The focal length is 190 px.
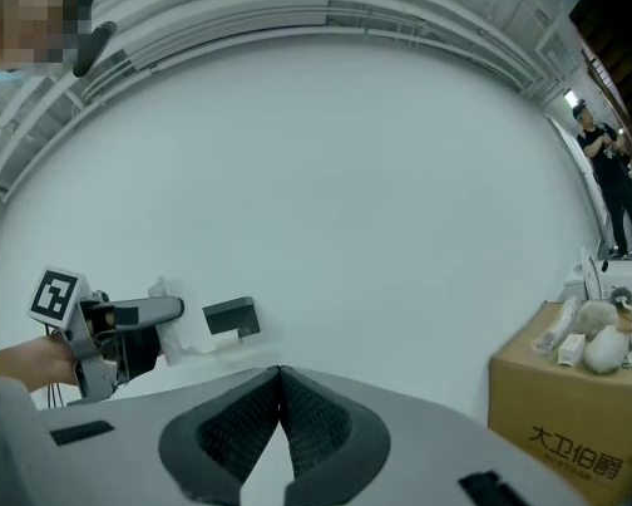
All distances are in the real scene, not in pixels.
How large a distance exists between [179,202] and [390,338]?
76.7cm

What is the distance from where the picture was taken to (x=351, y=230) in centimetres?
56.5

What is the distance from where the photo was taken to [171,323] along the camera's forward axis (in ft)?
0.561

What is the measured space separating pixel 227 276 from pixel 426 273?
59.7 centimetres

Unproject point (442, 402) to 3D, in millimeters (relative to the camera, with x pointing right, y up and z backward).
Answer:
(440, -467, -470)

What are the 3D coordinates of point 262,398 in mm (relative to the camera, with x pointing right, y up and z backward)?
(-26, -78, -81)

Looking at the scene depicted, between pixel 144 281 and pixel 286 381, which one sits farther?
pixel 144 281

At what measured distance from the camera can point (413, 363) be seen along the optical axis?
0.489 metres

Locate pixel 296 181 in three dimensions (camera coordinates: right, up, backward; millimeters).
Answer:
(-57, 226, -584)

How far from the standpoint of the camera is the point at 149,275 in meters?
0.439

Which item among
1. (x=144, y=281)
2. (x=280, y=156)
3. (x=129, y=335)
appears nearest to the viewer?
(x=129, y=335)

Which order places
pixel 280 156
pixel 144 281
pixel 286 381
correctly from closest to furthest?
pixel 286 381
pixel 144 281
pixel 280 156

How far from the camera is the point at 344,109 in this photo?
71.2 centimetres

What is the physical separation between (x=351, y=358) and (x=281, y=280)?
0.943ft

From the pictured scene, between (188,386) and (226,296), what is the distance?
29.1 centimetres

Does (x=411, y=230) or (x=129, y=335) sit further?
(x=411, y=230)

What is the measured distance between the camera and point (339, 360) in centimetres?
46.3

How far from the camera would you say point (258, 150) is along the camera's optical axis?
601 millimetres

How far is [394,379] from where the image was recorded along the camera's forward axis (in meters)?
0.469

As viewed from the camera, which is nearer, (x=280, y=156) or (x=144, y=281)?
(x=144, y=281)

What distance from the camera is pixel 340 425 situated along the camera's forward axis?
0.058m

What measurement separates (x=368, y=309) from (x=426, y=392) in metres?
0.344

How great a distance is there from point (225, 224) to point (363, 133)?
606mm
